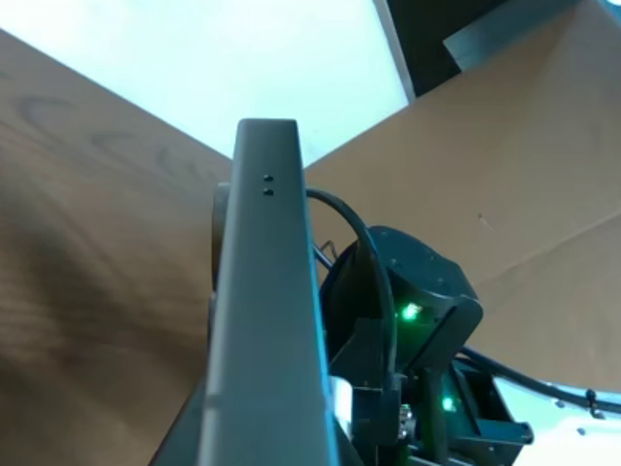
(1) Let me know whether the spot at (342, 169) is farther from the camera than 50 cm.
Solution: Yes
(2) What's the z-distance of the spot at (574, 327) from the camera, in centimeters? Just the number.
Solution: 98.3
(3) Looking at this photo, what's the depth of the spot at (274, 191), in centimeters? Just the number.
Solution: 10.9
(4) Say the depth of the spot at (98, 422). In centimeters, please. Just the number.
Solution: 36.8
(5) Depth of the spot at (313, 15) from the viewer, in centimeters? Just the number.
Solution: 73.4
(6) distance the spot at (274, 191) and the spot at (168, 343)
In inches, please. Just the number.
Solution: 17.1
